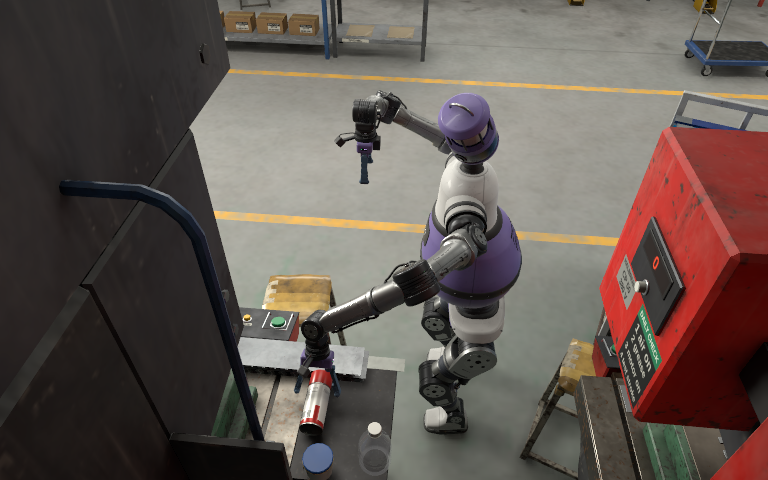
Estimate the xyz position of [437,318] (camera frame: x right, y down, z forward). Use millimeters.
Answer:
(238, 350, 2420)

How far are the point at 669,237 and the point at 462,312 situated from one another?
4.205ft

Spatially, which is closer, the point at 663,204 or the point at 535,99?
the point at 663,204

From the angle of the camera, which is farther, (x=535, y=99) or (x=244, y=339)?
(x=535, y=99)

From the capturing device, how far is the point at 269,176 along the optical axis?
12.723 ft

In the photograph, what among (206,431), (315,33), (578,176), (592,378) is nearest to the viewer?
(206,431)

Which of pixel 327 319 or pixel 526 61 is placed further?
pixel 526 61

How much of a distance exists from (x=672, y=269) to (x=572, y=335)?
2180mm

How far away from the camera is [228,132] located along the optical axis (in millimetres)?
4315

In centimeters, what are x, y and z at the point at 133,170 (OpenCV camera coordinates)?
(-30.9, -8.6, 67.1)

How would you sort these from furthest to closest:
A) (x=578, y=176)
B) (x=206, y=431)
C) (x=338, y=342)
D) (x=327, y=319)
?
1. (x=578, y=176)
2. (x=338, y=342)
3. (x=327, y=319)
4. (x=206, y=431)

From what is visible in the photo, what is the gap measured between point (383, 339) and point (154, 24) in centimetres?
228.4

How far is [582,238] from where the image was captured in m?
3.41

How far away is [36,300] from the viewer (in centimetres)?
51.5

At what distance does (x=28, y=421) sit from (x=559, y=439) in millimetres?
2317

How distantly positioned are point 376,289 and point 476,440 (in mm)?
1390

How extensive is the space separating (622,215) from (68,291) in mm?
3570

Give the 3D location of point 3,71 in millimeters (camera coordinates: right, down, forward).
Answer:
(-320, -142, 457)

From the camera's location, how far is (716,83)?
5.00 metres

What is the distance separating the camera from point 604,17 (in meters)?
6.20

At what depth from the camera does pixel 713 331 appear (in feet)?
2.43

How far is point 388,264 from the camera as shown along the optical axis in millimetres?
3227

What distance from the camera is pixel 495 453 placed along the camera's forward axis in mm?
2367
